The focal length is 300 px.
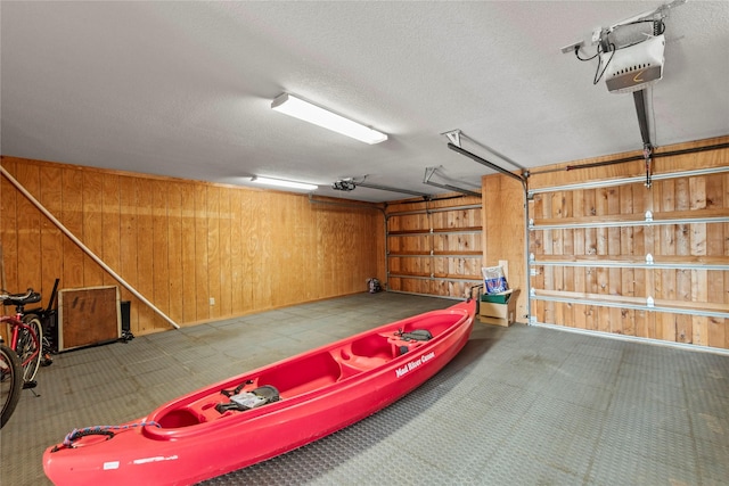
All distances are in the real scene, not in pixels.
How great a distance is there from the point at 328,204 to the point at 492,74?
5985 millimetres

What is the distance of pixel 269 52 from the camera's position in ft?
5.96

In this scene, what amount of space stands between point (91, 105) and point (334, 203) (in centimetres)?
559

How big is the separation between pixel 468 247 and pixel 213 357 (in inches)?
231

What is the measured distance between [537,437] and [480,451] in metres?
0.48

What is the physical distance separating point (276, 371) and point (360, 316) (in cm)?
351

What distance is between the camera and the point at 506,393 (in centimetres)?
281

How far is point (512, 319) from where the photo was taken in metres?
5.02

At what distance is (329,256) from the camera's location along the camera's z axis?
7.93 metres

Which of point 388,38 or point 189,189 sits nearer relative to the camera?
point 388,38

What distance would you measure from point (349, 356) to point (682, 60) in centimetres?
337

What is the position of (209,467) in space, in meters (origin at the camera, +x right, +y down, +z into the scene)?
(-0.83, 1.19, 1.60)

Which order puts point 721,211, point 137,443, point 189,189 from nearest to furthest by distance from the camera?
1. point 137,443
2. point 721,211
3. point 189,189

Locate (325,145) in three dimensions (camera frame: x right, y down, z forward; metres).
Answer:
(-0.48, -1.18, 3.64)

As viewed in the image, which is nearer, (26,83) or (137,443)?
(137,443)

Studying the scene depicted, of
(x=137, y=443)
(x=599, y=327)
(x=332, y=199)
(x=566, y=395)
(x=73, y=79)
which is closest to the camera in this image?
(x=137, y=443)

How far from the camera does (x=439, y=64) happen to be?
77.9 inches

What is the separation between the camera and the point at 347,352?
2951mm

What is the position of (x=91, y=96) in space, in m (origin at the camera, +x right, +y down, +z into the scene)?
(-2.08, -1.12, 2.30)

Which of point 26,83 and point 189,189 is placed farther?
point 189,189

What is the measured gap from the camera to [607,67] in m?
1.77

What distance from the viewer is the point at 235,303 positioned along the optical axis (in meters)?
5.98

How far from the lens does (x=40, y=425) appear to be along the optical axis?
241 cm
